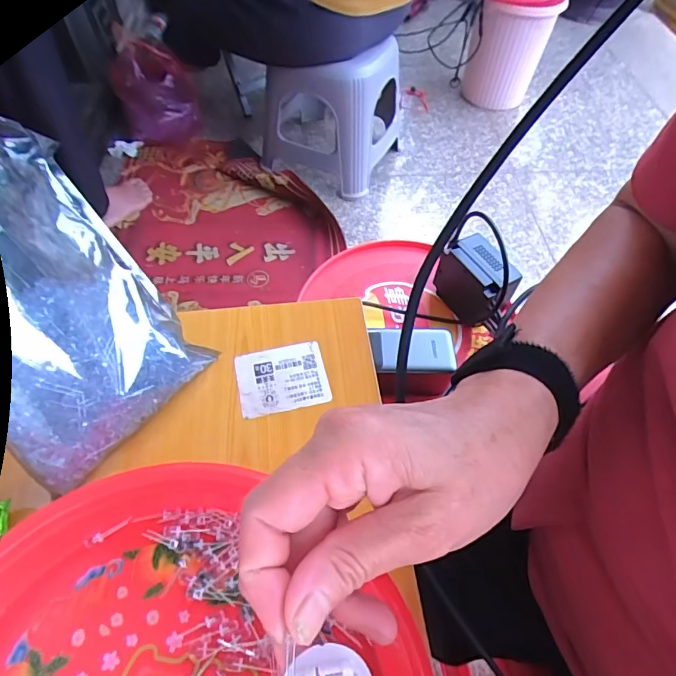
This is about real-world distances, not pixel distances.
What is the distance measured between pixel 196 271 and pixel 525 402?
93.8 centimetres

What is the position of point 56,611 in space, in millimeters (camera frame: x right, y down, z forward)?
(-142, 138, 230)

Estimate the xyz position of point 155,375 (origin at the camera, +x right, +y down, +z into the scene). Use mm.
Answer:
(-111, 23, 276)

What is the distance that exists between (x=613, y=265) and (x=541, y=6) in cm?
134.1

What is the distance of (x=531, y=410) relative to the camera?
0.192 metres

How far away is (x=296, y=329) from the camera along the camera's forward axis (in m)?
0.332

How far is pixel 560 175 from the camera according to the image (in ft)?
4.215

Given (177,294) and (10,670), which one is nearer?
(10,670)

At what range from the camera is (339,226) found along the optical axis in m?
1.117

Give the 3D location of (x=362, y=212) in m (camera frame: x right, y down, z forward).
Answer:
(0.063, -0.321, 1.159)

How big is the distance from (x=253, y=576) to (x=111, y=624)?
0.415ft

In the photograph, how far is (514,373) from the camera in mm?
207

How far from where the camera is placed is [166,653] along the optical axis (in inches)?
8.64

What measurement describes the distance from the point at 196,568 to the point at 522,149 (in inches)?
55.47

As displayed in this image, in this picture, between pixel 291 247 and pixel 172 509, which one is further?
pixel 291 247

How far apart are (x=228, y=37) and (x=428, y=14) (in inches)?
48.89

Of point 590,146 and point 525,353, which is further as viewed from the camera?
point 590,146

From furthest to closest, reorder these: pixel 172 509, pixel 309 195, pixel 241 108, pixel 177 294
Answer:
pixel 241 108 > pixel 309 195 > pixel 177 294 > pixel 172 509

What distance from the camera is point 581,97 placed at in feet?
4.800

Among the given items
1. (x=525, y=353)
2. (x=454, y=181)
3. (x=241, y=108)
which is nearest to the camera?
(x=525, y=353)

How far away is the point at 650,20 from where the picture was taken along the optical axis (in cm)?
176.6

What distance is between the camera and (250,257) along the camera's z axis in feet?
3.453
